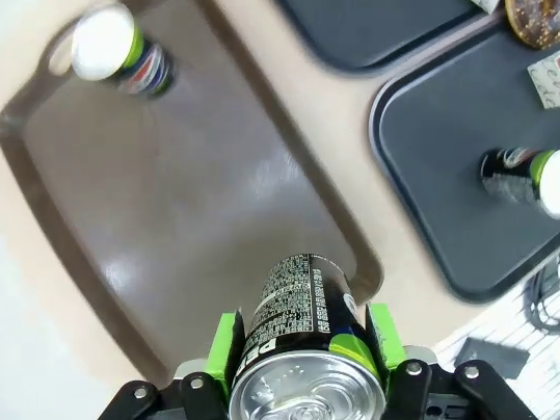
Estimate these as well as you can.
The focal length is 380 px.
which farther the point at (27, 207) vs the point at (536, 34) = the point at (27, 207)
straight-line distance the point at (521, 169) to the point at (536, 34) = 16.7 centimeters
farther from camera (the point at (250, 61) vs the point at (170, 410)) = the point at (250, 61)
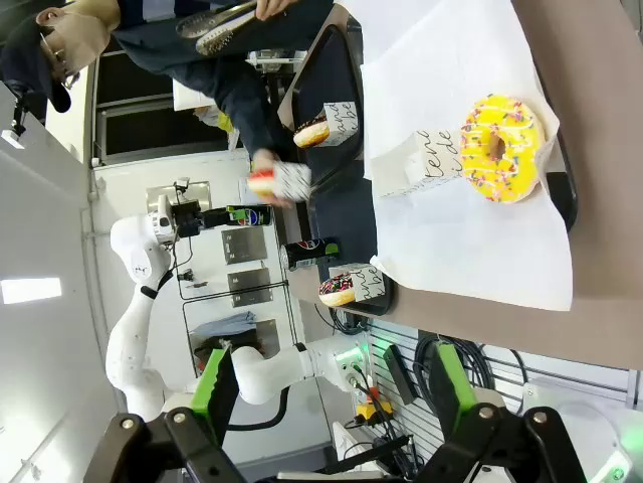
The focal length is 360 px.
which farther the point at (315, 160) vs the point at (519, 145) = the point at (315, 160)
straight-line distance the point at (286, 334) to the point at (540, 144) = 318.5 centimeters
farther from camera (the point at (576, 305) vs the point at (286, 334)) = the point at (286, 334)
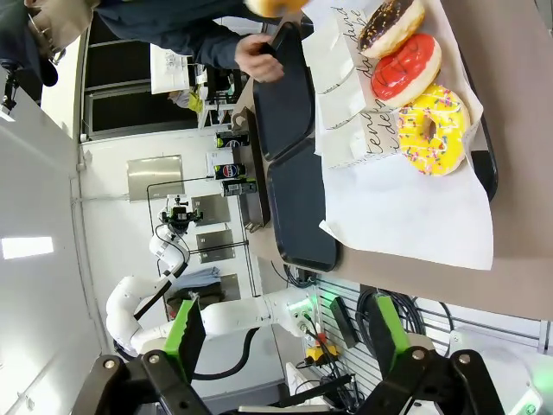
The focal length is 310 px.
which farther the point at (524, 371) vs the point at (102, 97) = the point at (102, 97)
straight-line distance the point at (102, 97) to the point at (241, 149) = 290.6 centimeters
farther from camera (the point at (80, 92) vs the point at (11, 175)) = the point at (80, 92)
